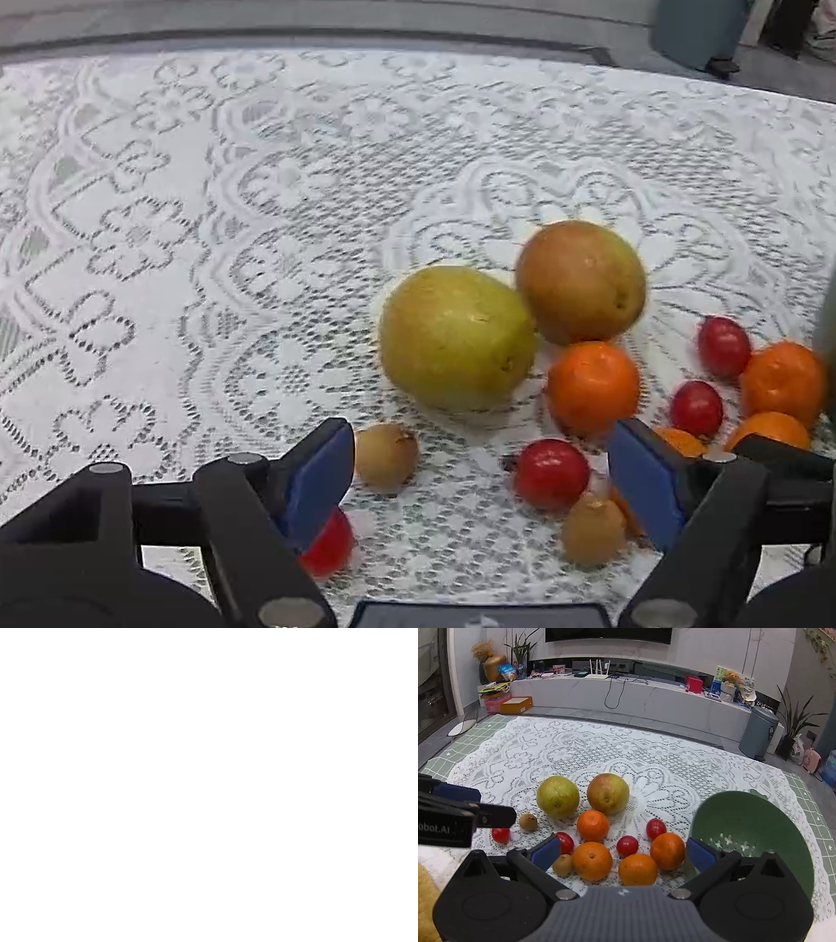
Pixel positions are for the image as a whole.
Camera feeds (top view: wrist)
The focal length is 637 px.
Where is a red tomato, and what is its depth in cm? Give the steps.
Pixel: (551, 473)
Edges: (529, 505), (570, 443)
Size in the image = sqrt((570 - 529)^2 + (505 - 443)^2) = 74 px
Physical size: about 3.1 cm
Distance = focal length * physical size / size in the image = 637 * 3.1 / 74 = 26.7 cm
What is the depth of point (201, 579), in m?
0.211
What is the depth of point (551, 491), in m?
0.249
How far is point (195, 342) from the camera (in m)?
0.288
